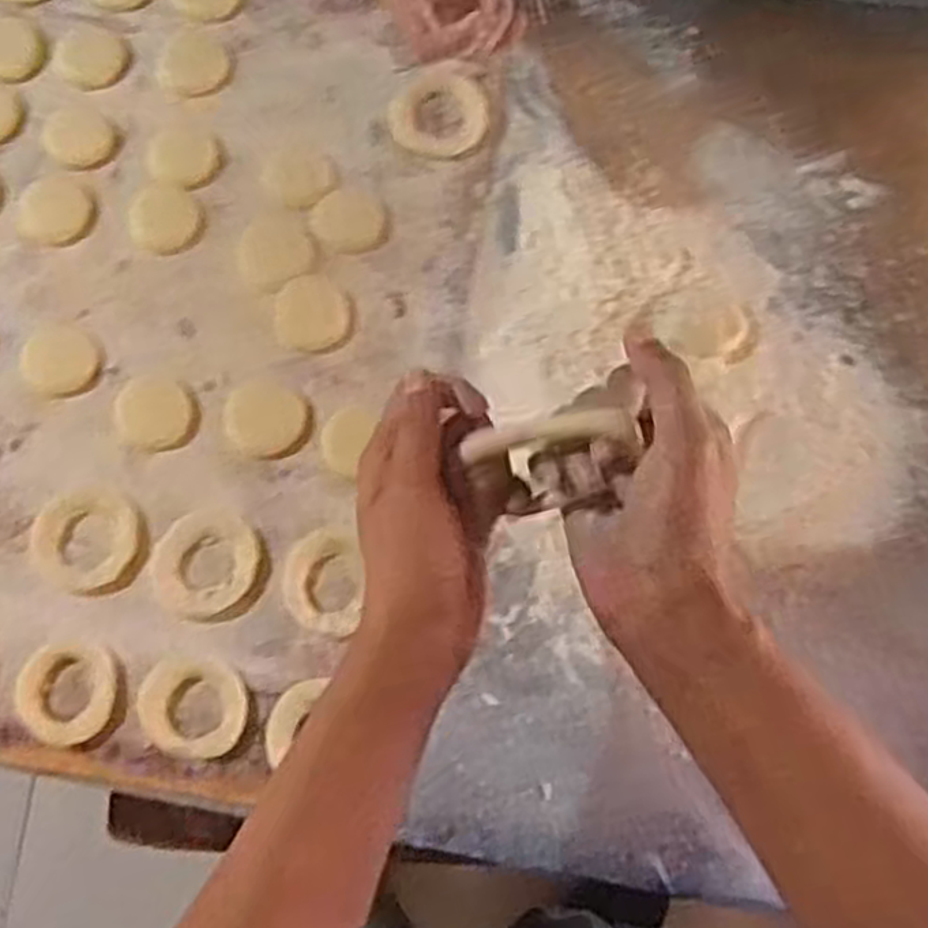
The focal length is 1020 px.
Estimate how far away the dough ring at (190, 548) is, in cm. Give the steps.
Edge pixels: (151, 567), (266, 567)
True span: about 7.4 cm
Apparent span = 266 - 151 = 115 px
Depth = focal length * true span / apparent span = 1020 * 7.4 / 115 = 65.6 cm
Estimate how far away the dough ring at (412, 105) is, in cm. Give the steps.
Edge pixels: (386, 113), (493, 113)
True span: about 7.8 cm
Apparent span = 493 - 386 = 107 px
Depth = focal length * true span / apparent span = 1020 * 7.8 / 107 = 74.4 cm
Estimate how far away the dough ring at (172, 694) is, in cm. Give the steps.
Edge pixels: (135, 708), (251, 708)
True span: about 7.1 cm
Apparent span = 251 - 135 = 116 px
Depth = focal length * true span / apparent span = 1020 * 7.1 / 116 = 62.4 cm
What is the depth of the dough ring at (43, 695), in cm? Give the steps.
Edge pixels: (13, 696), (119, 695)
True span: about 6.6 cm
Apparent span = sqrt((119 - 13)^2 + (696 - 695)^2) = 106 px
Depth = focal length * true span / apparent span = 1020 * 6.6 / 106 = 63.5 cm
